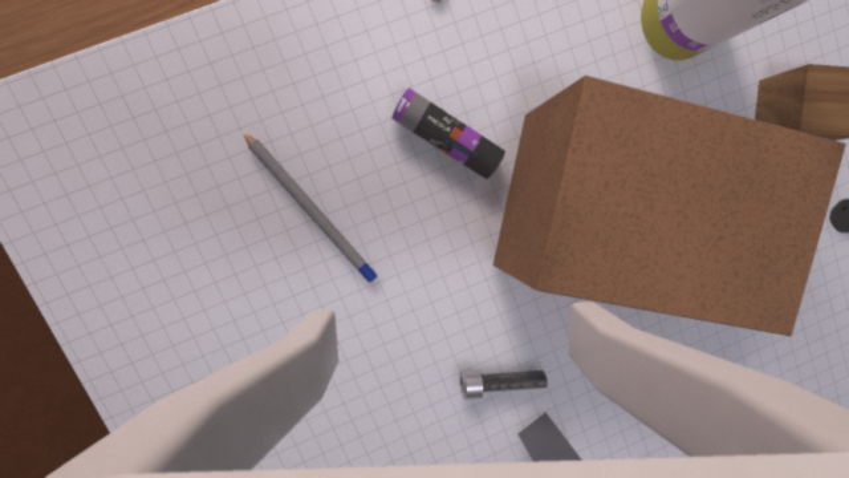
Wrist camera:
Operator: How much more must the gripper move forward for its fingers to be level with the bolt?
Robot: Along the tool axis, the bolt sits beyond the tool tip by 0.090 meters.
Operator: How much more must the gripper move forward for its fingers to be level with the pen?
Robot: Along the tool axis, the pen sits beyond the tool tip by 0.095 meters.
Operator: How much more must the gripper move forward for its fingers to be level with the battery?
Robot: Along the tool axis, the battery sits beyond the tool tip by 0.094 meters.
Operator: How much more must the gripper move forward for its fingers to be level with the cube located at 547,441?
Robot: Along the tool axis, the cube located at 547,441 sits beyond the tool tip by 0.081 meters.
Operator: How much more must the gripper move forward for its fingers to be level with the box located at 666,206?
Robot: Along the tool axis, the box located at 666,206 sits beyond the tool tip by 0.048 meters.
Operator: How much more must the gripper move forward for its fingers to be level with the block located at 807,100?
Robot: Along the tool axis, the block located at 807,100 sits beyond the tool tip by 0.109 meters.
Operator: Does the end effector need a leftward or rightward shift to align with the block located at 807,100?
Robot: The block located at 807,100 lies to the gripper's right.
Operator: Describe the move, relative to the hand, that would put the fingertips at the surface at 86,65.
Robot: Your fingertips get to the surface at 86,65 if you move the hand 0.204 meters left, 0.119 meters up and 0.098 meters forward.
